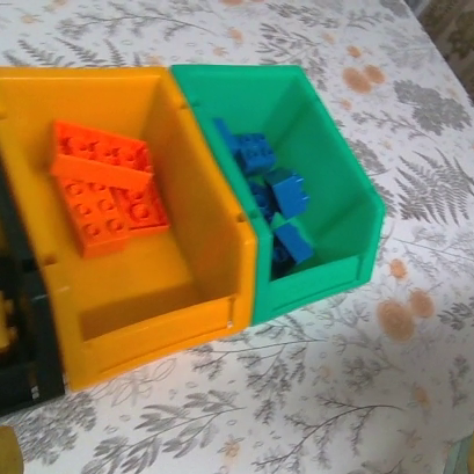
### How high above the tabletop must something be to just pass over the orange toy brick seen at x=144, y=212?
It reaches 1.9 cm.

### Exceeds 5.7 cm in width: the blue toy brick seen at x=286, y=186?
no

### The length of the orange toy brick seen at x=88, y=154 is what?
My estimate is 6.3 cm.

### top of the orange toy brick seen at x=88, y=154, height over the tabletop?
Its top is 5.0 cm up.

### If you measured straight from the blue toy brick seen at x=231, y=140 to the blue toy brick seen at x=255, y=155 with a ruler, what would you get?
2.9 cm or so.

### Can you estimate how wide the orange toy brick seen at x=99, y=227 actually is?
Around 3.2 cm, I'd say.

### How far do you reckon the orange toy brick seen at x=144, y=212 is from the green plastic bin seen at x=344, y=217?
About 15.6 cm, straight-line.

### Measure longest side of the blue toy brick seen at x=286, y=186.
I'd guess 4.0 cm.

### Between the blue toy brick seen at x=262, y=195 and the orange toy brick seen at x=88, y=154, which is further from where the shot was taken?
The more distant is the blue toy brick.

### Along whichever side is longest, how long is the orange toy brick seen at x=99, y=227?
Maybe 5.1 cm.

